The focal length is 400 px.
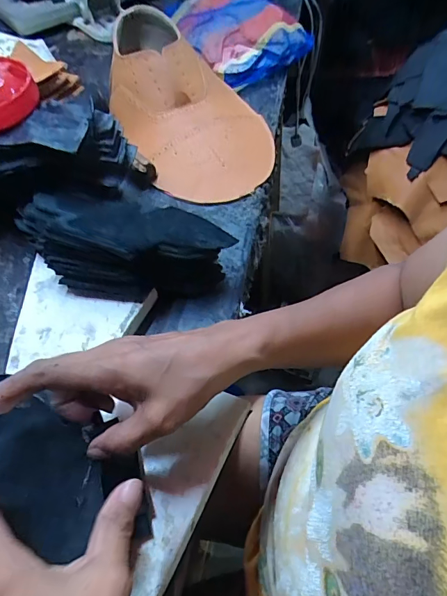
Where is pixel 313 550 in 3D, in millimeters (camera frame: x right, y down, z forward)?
(53, 152, 211)

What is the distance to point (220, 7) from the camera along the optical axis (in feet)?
2.292

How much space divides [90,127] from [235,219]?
173 mm

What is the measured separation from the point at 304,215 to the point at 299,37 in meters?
0.540

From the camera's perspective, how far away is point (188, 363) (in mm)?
250

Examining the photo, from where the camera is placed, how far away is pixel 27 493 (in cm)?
24.0

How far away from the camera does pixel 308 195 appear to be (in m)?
1.223

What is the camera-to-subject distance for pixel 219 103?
0.585m

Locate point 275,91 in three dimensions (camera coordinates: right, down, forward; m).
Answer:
(0.082, -0.300, 0.661)

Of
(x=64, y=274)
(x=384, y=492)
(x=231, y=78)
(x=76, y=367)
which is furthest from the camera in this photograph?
(x=231, y=78)

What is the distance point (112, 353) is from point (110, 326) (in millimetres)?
137

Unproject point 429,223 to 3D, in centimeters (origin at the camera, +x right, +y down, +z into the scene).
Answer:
(43.8, -14.4, 85.6)

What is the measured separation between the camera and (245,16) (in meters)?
0.709

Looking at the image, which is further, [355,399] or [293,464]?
[293,464]

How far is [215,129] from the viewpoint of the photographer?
550 millimetres

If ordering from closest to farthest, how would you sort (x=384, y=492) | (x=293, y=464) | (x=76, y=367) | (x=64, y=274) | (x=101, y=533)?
(x=384, y=492) → (x=101, y=533) → (x=76, y=367) → (x=293, y=464) → (x=64, y=274)

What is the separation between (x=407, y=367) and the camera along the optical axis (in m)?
0.183

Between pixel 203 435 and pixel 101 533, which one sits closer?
pixel 101 533

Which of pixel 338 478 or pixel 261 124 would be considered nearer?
pixel 338 478

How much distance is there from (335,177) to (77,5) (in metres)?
0.867

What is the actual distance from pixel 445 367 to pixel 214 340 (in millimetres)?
142

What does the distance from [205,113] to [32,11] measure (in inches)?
18.12

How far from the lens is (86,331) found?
1.242 feet
